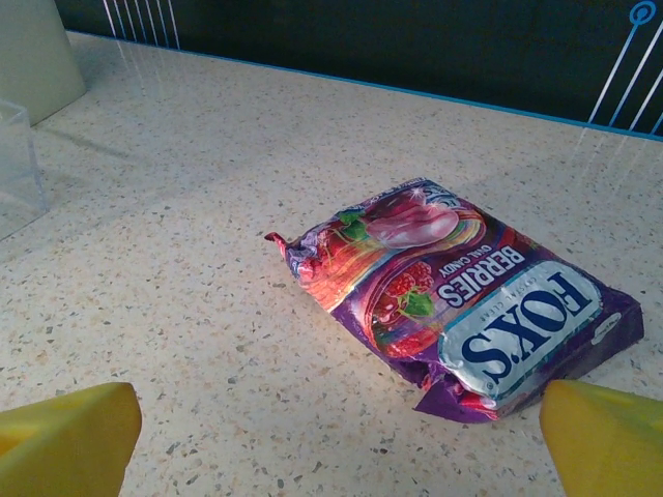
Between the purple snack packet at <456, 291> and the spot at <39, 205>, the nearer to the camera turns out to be the purple snack packet at <456, 291>.
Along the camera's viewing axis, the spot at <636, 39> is 341 mm out.
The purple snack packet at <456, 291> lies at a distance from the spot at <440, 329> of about 21 mm.
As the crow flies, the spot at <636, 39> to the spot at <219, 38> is 437 mm.
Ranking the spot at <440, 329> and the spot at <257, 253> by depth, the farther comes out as the spot at <257, 253>.
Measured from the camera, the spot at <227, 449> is 167 mm away.
